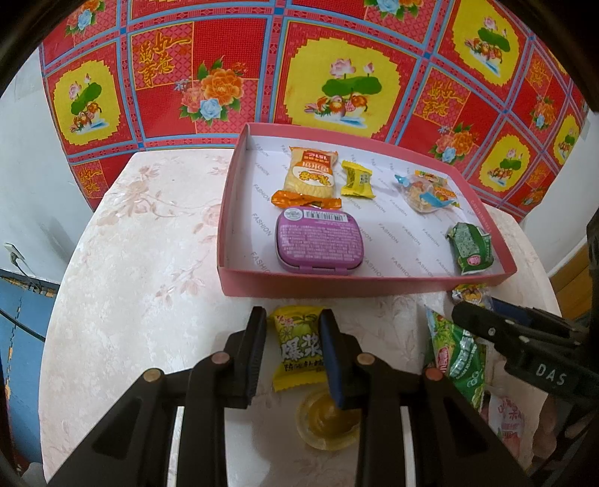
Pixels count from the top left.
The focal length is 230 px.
Question: Who's farther from the camera here, the spot at column 289, row 219 or the spot at column 241, row 142? Answer in JSON.
Answer: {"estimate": "spot at column 241, row 142"}

Question: How far from the camera would you say the spot at column 273, row 75 is? (Unit: centimeters) Answer in JSON.
Answer: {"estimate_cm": 16.6}

Question: distance from camera to the spot at column 213, row 289? (Unit: centimeters) Answer in JSON.
Answer: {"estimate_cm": 13.4}

Question: Need depth of the spot at column 417, row 190 from the camera. (Unit: centimeters) Answer in JSON.
Answer: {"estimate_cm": 19.9}

Question: Can you estimate how far the spot at column 325, row 446 is from the spot at column 381, row 308? (Unit: centimeters) Answer in JSON.
Answer: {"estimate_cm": 9.6}

